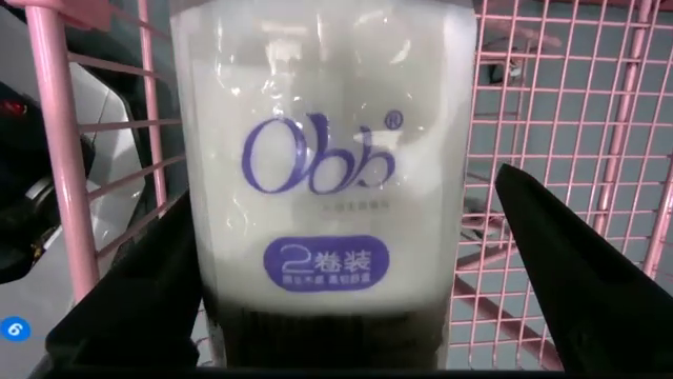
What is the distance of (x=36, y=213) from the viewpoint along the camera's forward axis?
0.646 m

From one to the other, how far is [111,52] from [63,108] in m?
0.784

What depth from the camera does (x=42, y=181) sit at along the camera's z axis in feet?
1.991

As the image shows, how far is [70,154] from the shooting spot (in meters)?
0.110

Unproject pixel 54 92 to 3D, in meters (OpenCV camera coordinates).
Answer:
(-0.082, -0.029, 0.105)

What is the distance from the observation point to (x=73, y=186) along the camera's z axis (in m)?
0.112

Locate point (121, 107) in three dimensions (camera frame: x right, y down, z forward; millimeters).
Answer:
(-331, -126, 553)

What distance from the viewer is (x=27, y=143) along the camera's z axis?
562mm

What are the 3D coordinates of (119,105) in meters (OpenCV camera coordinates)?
(-0.333, -0.129, 0.551)

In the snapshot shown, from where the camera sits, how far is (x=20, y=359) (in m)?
0.645

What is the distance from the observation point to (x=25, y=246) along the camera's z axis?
0.699m

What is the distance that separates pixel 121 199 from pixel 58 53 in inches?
22.68

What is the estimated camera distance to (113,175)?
0.588 meters

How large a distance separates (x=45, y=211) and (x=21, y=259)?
127 millimetres

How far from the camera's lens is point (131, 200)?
1.994 ft
